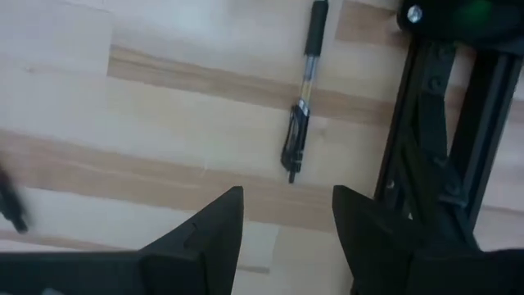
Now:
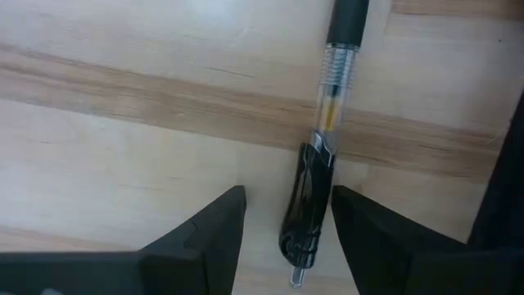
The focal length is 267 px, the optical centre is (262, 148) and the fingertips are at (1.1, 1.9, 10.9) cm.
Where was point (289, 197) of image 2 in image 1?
[286, 135]
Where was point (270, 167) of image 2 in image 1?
[274, 119]
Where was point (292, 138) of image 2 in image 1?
[286, 103]
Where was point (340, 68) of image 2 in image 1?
[311, 67]
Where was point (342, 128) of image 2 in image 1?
[313, 98]
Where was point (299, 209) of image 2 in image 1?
[291, 141]
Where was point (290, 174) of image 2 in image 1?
[285, 122]
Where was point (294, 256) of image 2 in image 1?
[289, 165]
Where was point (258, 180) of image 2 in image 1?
[267, 126]
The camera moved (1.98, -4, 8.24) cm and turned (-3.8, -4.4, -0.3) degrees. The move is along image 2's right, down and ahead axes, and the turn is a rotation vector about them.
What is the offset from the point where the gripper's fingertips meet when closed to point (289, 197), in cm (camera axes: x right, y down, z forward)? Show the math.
Match in image 1: (286, 135)
Lens distortion: small
Without the rotation = (286, 135) rotated by (3.8, 4.4, 0.3) degrees = (307, 117)
Disparity in y = 117 - 197 = -80 px
Pixels from centre = 117 - 148 = -31 px
Depth = (focal length * move down - pixels from centre * move ahead) / disparity = (267 * (-4) - (-31) * 8.24) / (-80) = (-1068 - (-255.44)) / (-80) = -812.56 / (-80) = 10.2 cm
Right of the camera = (x - centre x) * depth / focal length = (289 - 262) * 10.2 / 267 = 1.0 cm
Down from the camera = (y - centre y) * depth / focal length = (197 - 148) * 10.2 / 267 = 1.9 cm
From the fingertips = (right, down, depth) - fingertips = (1.0, 1.9, 10.2) - (1.1, 1.9, 10.9) = (-0.1, 0.0, -0.7) cm
Would the fingertips close on that exact spot? yes
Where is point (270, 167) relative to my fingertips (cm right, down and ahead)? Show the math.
Match in image 1: (274, 119)
Lens distortion: small
Without the rotation = (274, 119) rotated by (3.8, 4.4, 0.3) degrees = (295, 101)
Disparity in y = 101 - 167 = -66 px
Pixels from centre = 101 - 148 = -47 px
Depth = (focal length * move down - pixels from centre * move ahead) / disparity = (267 * (-4) - (-47) * 8.24) / (-66) = (-1068 - (-387.28)) / (-66) = -680.72 / (-66) = 10.3 cm
Right of the camera = (x - centre x) * depth / focal length = (270 - 262) * 10.3 / 267 = 0.3 cm
Down from the camera = (y - centre y) * depth / focal length = (167 - 148) * 10.3 / 267 = 0.7 cm
From the fingertips = (right, down, depth) - fingertips = (0.3, 0.7, 10.3) - (1.1, 1.9, 10.9) = (-0.8, -1.2, -0.6) cm
Would the fingertips close on that exact spot? maybe
